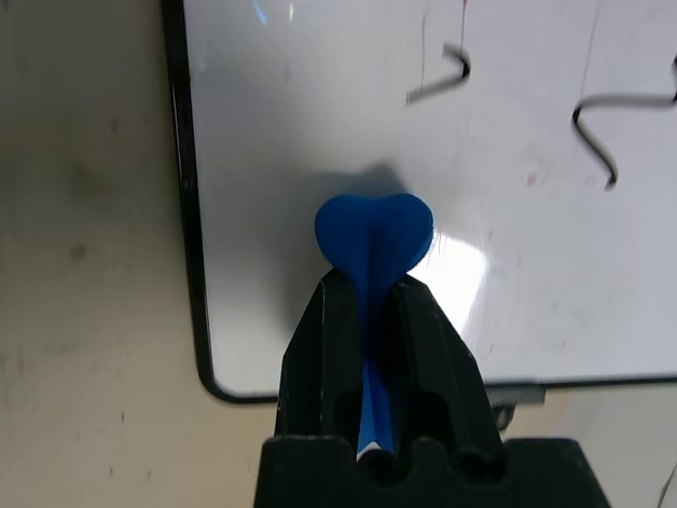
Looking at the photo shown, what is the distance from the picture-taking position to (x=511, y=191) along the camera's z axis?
135 mm

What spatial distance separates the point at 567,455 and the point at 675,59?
0.13 meters

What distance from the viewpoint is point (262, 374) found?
145 millimetres

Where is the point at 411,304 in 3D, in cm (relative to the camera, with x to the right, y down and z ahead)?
(1.7, 1.2, 10.1)

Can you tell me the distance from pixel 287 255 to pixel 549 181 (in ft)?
0.28

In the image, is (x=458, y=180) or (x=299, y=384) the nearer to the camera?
(x=299, y=384)

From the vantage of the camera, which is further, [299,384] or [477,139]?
[477,139]

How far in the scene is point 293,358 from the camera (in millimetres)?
87

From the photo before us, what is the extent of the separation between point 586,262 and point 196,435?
0.479 ft

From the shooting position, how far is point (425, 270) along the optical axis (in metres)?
0.14

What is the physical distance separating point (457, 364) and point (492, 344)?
74mm

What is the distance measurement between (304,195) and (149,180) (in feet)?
0.14

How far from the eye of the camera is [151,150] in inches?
4.28

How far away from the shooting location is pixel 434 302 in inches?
4.07

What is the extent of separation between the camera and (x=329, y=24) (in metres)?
0.11

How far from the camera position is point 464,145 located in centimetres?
12.8

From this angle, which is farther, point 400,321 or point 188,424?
point 188,424

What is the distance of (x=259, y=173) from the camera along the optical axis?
123 mm

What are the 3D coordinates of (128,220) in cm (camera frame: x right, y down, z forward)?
(-5.7, -0.9, 11.3)

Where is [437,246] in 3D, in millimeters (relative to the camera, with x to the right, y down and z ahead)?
(32, -2, 138)

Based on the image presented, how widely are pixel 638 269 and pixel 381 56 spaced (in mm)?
118
